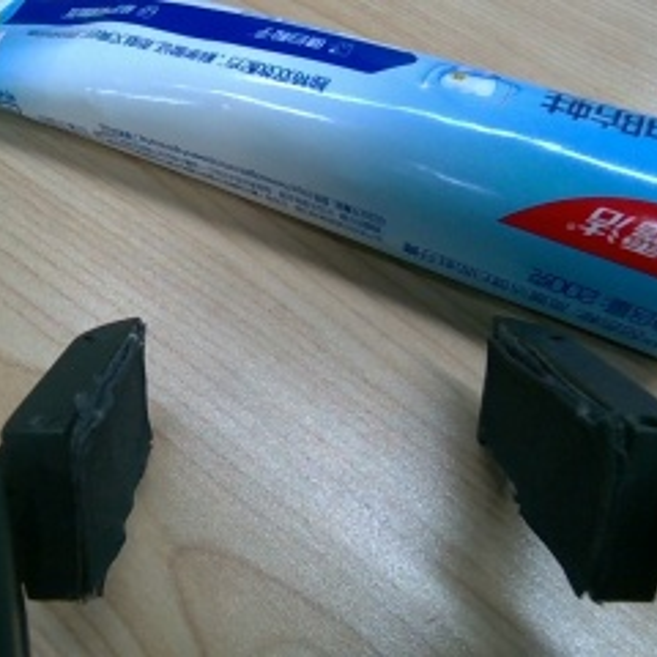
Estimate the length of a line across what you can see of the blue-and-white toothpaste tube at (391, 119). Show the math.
Real span ~ 3.5 cm
Endpoints: (358, 238), (410, 54)
Apparent span = sqrt((410 - 358)**2 + (238 - 54)**2) = 191 px
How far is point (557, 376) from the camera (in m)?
0.074
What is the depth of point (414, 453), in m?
0.106
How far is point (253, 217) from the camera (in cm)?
13.3
